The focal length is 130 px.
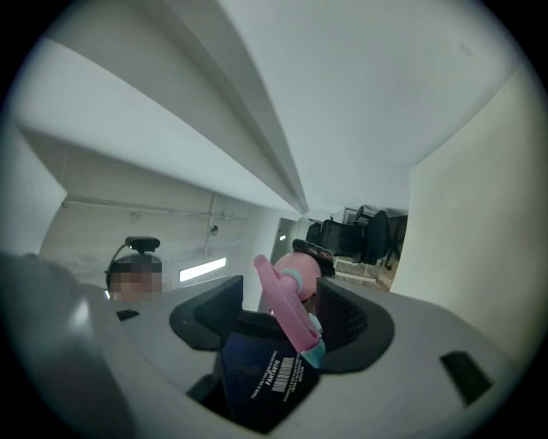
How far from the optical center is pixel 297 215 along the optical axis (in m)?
3.54

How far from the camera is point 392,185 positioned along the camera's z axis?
64.2cm

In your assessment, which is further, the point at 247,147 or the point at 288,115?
the point at 247,147

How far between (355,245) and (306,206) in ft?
4.65

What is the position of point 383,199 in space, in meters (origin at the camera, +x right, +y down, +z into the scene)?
(0.904, -0.155, 0.927)

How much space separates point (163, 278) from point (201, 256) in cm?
93.9

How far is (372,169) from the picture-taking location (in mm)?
568

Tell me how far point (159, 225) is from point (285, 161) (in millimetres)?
2230

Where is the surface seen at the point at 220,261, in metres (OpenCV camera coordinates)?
(-1.286, 1.000, 2.676)

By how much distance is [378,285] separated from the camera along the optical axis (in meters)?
1.43

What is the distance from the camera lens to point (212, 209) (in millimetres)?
2488

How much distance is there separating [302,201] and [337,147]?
1.76 m

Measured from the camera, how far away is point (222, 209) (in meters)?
2.79

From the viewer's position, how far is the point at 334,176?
32.40 inches

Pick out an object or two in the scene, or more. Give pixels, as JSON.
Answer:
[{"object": "pink trigger", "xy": [286, 313]}]

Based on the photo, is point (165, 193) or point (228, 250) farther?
point (228, 250)

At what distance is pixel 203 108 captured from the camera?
11.11 inches

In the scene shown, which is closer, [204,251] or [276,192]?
[276,192]
